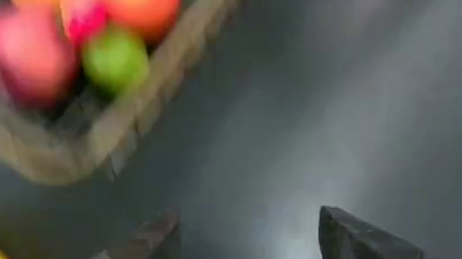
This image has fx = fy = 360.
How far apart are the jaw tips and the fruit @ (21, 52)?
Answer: approx. 20.8 cm
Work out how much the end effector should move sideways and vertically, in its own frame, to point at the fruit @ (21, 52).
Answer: 14.1 cm left, then 4.0 cm up
